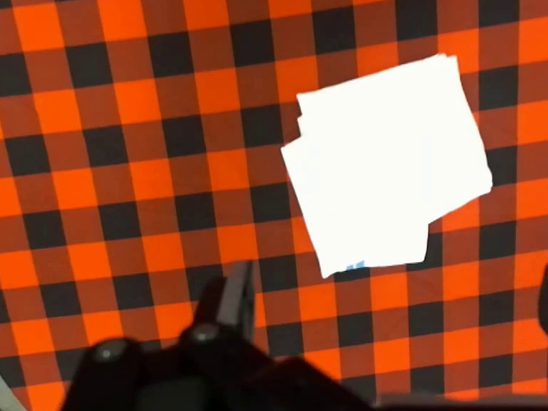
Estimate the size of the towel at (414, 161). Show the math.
True size ≈ 20.2 cm
Edges: (296, 196), (482, 142)
Apparent size = √((482 - 296)² + (196 - 142)²) = 194 px
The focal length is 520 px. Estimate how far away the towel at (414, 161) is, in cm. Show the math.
Distance = focal length · true size / apparent size = 520 · 20.2 / 194 = 54.1 cm
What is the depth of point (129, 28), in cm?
51.0
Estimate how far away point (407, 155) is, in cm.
54.8
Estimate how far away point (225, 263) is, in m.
0.578
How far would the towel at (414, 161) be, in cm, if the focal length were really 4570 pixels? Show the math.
Distance = focal length · true size / apparent size = 4570 · 20.2 / 194 = 475.8 cm
